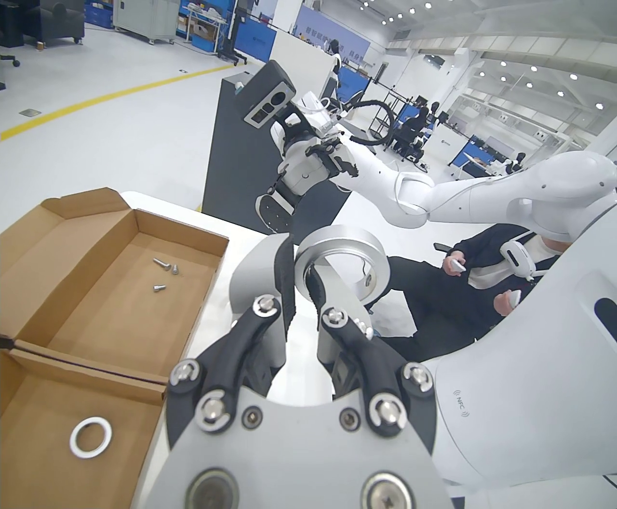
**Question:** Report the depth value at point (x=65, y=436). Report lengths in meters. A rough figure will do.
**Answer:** Approximately 0.27 meters

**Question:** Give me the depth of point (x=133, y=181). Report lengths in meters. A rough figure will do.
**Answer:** Approximately 1.64 meters

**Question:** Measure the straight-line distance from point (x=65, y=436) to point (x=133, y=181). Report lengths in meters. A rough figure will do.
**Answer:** Approximately 1.83 meters

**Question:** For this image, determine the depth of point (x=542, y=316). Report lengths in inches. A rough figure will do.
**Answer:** Approximately 11 inches

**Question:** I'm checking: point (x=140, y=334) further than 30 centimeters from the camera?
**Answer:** Yes

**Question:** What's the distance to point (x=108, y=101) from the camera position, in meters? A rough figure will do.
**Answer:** Approximately 2.20 meters

